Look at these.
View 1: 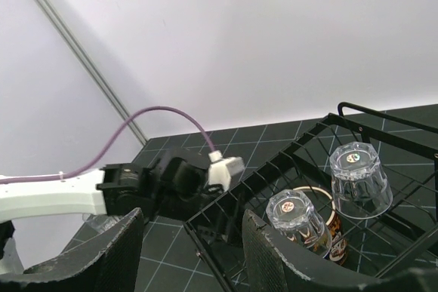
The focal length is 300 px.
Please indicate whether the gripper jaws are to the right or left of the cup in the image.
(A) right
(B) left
(B)
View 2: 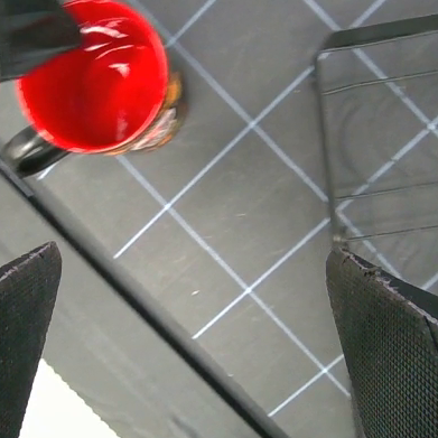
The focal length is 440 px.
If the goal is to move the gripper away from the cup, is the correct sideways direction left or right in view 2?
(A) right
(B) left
(A)
